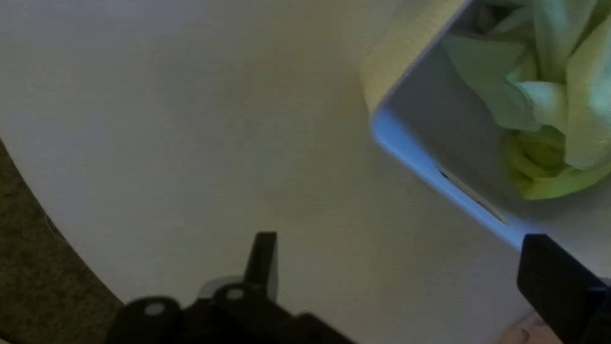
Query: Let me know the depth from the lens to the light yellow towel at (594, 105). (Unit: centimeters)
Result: Around 39.2 cm.
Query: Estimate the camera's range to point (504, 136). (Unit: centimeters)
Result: 50.3 cm.
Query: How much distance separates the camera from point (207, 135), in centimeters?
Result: Approximately 51.2 cm.
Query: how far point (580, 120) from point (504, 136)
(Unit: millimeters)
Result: ~100 mm
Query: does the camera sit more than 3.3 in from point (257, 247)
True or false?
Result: True
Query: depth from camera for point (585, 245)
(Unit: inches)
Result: Maybe 16.4 in.
